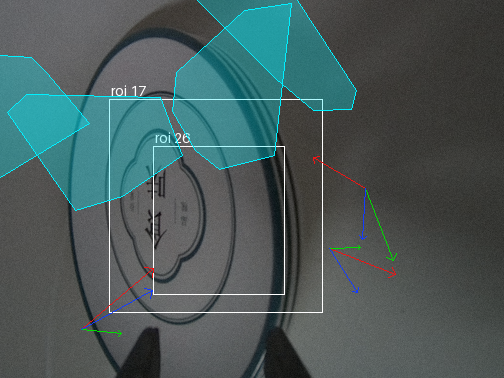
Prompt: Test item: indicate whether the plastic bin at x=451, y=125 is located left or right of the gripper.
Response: right

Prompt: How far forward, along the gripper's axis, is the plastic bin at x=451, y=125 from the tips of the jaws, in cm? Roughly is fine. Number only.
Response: 3

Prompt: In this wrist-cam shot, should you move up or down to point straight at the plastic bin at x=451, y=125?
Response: up

